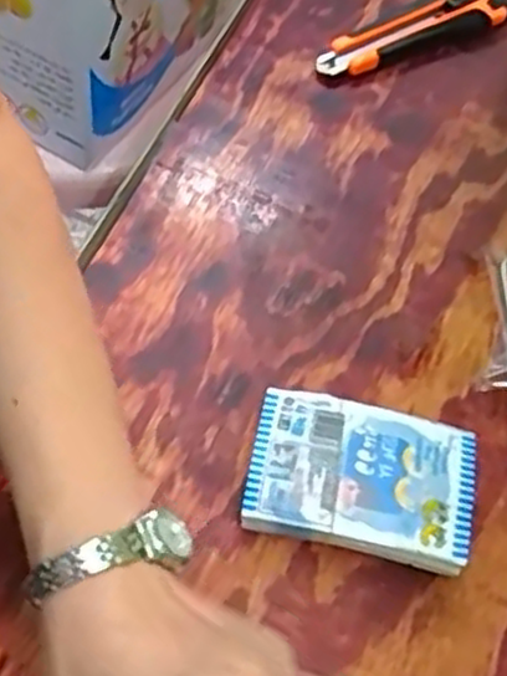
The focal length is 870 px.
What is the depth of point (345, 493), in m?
0.42
